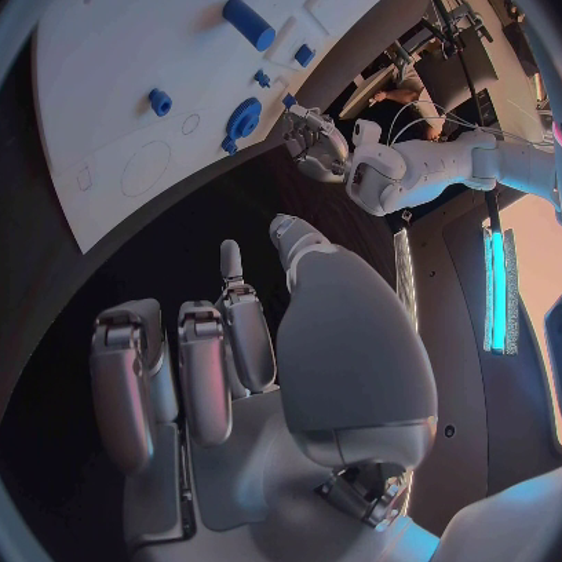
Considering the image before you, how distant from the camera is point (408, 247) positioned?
7.994ft

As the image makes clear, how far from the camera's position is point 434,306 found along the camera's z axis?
1.617 meters

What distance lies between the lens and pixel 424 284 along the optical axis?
1.869 metres

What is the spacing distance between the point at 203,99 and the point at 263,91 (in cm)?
11.3

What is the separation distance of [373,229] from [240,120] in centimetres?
221.4

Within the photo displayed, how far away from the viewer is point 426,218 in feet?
7.744

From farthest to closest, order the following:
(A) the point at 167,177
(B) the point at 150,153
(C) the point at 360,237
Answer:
(C) the point at 360,237, (A) the point at 167,177, (B) the point at 150,153

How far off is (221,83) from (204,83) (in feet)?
0.080

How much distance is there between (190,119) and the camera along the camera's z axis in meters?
0.157

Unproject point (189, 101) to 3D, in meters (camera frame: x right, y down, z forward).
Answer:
(-0.088, -0.138, 0.133)

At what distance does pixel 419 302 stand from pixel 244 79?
239.4 centimetres

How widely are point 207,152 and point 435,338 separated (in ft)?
6.989

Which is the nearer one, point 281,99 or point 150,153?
point 150,153

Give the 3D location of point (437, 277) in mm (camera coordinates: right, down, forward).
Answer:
(1867, -37, 1747)

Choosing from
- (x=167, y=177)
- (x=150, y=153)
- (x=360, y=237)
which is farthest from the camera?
(x=360, y=237)

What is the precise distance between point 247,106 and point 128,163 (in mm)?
161

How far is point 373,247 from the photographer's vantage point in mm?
1915

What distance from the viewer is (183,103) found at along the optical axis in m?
0.130

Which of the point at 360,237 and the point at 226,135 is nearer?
the point at 226,135

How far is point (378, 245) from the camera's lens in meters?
2.047

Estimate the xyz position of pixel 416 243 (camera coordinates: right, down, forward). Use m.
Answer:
(2.041, -0.461, 2.327)

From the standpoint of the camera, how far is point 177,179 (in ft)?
0.740
